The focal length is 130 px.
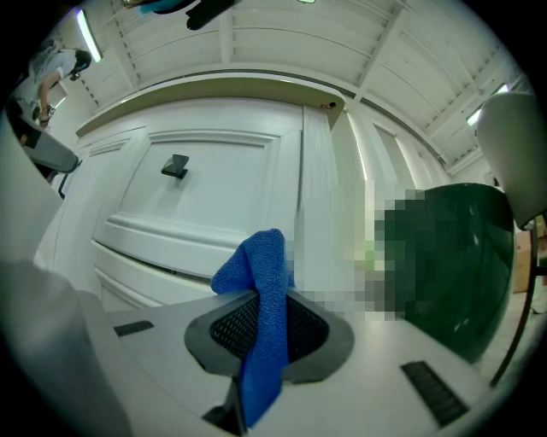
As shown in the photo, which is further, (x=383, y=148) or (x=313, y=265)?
(x=383, y=148)

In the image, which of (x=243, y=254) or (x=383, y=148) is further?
(x=383, y=148)

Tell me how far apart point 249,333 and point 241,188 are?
0.458ft

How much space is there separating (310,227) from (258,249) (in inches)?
2.61

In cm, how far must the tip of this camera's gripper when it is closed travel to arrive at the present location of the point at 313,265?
5.8

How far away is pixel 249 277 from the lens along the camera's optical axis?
0.10 meters

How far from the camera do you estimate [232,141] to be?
0.523ft

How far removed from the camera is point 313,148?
0.558ft

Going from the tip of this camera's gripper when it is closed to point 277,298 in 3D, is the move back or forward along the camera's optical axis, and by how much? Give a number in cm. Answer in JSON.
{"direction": "back", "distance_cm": 1.9}

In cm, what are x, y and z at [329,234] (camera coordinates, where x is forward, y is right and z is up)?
(13.9, 6.3, -1.3)

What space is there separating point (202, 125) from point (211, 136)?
3.4cm

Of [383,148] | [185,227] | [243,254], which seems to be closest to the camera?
[243,254]

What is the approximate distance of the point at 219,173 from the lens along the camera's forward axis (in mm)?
147

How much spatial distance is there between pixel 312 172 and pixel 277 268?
127 mm

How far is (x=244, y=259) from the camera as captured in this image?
102 millimetres

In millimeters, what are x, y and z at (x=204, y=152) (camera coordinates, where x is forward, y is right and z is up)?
(153, -95, 98)

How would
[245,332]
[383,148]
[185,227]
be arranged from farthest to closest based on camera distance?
[383,148] → [185,227] → [245,332]

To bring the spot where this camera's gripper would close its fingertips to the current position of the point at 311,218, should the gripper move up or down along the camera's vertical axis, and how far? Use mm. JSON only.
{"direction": "up", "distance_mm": 59}

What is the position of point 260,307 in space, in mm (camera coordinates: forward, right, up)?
(86, -10, -63)

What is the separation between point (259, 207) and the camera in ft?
0.45

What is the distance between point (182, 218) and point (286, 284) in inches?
5.03

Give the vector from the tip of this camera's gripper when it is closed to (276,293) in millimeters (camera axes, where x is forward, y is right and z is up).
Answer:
(-18, 9, 1)

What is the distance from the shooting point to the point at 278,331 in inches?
3.13

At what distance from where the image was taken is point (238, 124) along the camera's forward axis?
0.548ft

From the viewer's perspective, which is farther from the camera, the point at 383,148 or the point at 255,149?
the point at 383,148

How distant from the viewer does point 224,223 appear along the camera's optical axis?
0.431 ft
